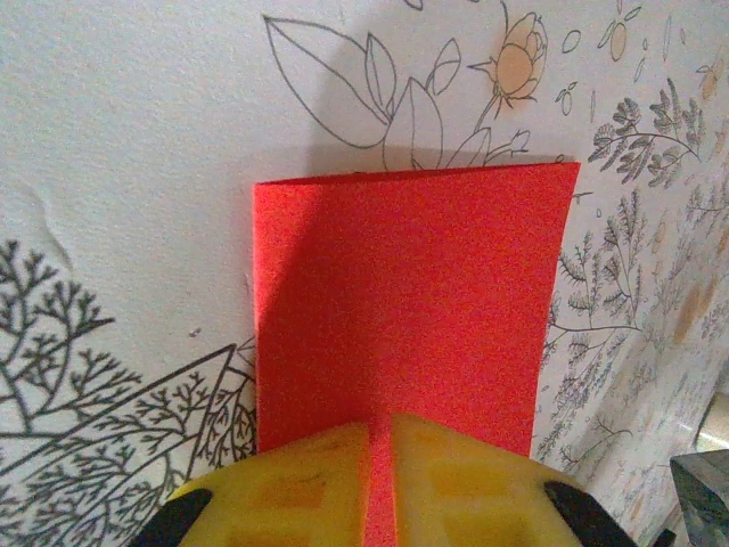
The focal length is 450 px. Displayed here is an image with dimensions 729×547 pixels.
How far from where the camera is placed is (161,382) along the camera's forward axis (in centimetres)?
6.2

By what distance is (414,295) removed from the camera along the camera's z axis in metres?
0.089

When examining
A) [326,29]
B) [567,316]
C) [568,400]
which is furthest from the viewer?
[568,400]

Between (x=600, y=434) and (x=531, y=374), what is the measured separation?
0.363 ft

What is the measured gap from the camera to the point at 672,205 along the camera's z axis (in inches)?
7.40

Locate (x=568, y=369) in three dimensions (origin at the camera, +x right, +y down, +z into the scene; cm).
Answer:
(7.3, 3.5, 16.0)

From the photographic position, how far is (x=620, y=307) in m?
0.178

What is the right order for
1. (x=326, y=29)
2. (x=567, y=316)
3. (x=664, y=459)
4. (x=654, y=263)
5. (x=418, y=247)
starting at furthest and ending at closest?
(x=664, y=459)
(x=654, y=263)
(x=567, y=316)
(x=418, y=247)
(x=326, y=29)

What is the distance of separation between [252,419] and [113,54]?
0.055 meters

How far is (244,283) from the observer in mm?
66

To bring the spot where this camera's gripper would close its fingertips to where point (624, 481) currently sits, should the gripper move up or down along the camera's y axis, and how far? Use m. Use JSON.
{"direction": "down", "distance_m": 0.096}

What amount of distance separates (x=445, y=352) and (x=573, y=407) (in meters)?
0.103

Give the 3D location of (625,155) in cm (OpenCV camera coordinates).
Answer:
(8.3, -3.8, 14.2)

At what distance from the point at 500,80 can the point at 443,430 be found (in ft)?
0.233

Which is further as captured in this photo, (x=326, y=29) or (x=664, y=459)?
(x=664, y=459)

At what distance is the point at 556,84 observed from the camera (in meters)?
0.105

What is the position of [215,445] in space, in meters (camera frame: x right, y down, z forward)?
(-0.024, 0.027, 0.070)

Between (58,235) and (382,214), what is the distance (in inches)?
1.88

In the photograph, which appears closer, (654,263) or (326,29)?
(326,29)

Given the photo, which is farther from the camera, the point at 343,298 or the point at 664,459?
the point at 664,459

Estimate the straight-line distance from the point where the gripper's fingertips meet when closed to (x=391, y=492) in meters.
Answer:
0.018

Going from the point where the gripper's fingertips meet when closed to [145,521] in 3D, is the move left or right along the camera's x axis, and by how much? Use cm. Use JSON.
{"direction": "left", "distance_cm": 3.5}

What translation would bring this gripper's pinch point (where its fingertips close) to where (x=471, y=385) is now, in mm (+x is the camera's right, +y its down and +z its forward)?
(24, -6, 18)

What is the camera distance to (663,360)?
0.834ft

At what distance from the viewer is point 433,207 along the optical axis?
3.39 inches

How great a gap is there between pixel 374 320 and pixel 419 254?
16mm

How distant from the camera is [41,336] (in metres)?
0.051
